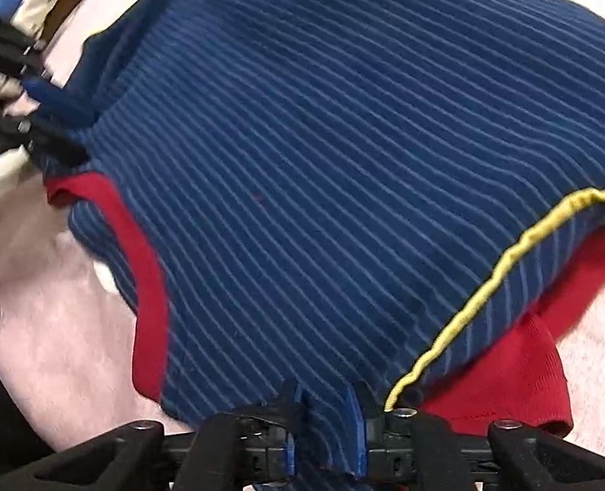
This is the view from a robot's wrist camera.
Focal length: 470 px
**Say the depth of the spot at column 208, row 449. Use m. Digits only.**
0.076

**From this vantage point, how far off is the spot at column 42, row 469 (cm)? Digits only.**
6.3

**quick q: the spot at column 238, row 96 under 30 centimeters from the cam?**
Yes.

